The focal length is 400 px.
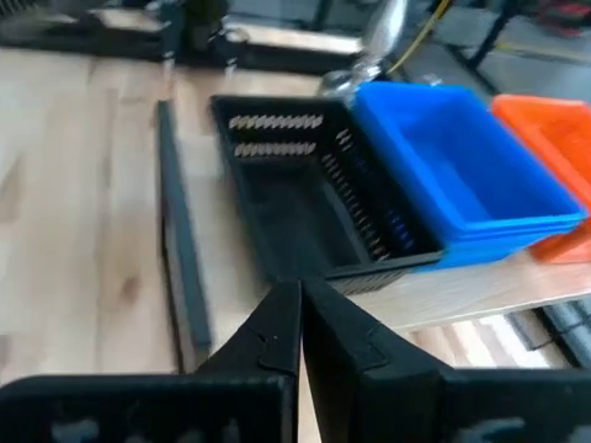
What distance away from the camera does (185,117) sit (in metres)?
0.605

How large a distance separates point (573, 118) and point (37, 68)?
72.1 cm

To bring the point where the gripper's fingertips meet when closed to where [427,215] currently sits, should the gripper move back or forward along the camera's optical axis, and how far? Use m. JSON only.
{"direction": "forward", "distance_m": 0.152}

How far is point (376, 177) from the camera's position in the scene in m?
0.296

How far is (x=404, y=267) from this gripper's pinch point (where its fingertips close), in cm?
14.1

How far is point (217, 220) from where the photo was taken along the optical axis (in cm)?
29.0

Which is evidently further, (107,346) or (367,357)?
(107,346)

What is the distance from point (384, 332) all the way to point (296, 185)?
0.266 meters

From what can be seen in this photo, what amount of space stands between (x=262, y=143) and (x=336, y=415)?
0.892 feet

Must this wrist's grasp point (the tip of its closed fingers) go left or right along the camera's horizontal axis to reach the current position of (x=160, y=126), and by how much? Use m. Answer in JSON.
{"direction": "left", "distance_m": 0.103}

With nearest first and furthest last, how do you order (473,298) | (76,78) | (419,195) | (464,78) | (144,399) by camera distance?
(144,399)
(419,195)
(473,298)
(76,78)
(464,78)

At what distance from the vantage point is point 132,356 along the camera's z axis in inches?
13.93

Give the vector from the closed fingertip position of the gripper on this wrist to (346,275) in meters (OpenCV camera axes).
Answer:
(0.025, 0.010, 0.110)

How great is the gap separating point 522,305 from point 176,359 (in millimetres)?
295

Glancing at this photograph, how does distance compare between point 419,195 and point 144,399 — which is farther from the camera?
point 419,195

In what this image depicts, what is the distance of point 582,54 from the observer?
13.981ft

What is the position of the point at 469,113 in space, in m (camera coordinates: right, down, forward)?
(0.153, -0.095, 0.366)

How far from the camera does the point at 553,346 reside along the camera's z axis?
0.498 metres

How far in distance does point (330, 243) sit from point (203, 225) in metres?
0.095

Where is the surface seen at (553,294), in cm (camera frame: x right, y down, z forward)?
(20.7, 5.9, 33.7)

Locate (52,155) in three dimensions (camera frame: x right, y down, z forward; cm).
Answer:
(-30.8, -8.4, 48.6)

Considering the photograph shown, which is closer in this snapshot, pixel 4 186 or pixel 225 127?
pixel 225 127

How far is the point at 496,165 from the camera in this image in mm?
342

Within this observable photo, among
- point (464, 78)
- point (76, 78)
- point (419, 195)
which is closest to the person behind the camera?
point (419, 195)

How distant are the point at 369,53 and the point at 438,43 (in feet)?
11.157

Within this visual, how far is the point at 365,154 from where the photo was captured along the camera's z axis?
12.09 inches

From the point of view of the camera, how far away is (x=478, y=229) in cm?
24.6
